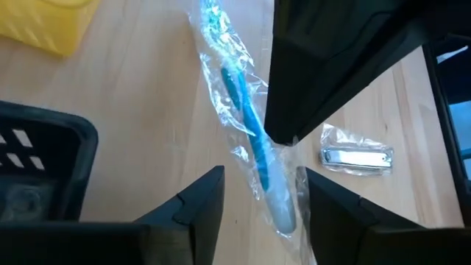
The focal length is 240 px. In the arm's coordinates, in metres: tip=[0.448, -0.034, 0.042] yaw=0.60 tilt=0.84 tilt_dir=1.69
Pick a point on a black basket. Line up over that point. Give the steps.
Black basket: pixel (49, 138)
Where the gripper would land: (220, 189)
Offset right in the image ≈ -0.081 m
Offset up in the image ≈ 0.005 m
Image right, in the arm's axes = (cos(yaw), sin(yaw)) = (cos(0.60), sin(0.60)) = (0.825, 0.565)
Image up, in the arm's axes = (-sin(yaw), cos(yaw)) = (-0.565, 0.825)
Move = offset right * image right + offset up * image up = -0.081 * (0.825, 0.565) + 0.005 * (-0.565, 0.825) = (-0.070, -0.042) m
New position = tip + move = (0.448, -0.034) + (-0.070, -0.042) = (0.378, -0.076) m
Length of the move = sqrt((-0.070)^2 + (-0.042)^2) = 0.082 m
Lined up before moving (within 0.02 m)? 0.082 >= 0.02, so no
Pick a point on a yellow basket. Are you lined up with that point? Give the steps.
Yellow basket: pixel (46, 23)
Where the gripper would land: (220, 189)
Offset right in the image ≈ -0.094 m
Offset up in the image ≈ 0.055 m
Image right, in the arm's axes = (cos(yaw), sin(yaw)) = (cos(0.60), sin(0.60)) = (0.825, 0.565)
Image up, in the arm's axes = (-sin(yaw), cos(yaw)) = (-0.565, 0.825)
Move = offset right * image right + offset up * image up = -0.094 * (0.825, 0.565) + 0.055 * (-0.565, 0.825) = (-0.109, -0.008) m
New position = tip + move = (0.448, -0.034) + (-0.109, -0.008) = (0.339, -0.042) m
Length of the move = sqrt((-0.109)^2 + (-0.008)^2) = 0.109 m
Lined up (within 0.02 m)? 0.109 >= 0.02, so no
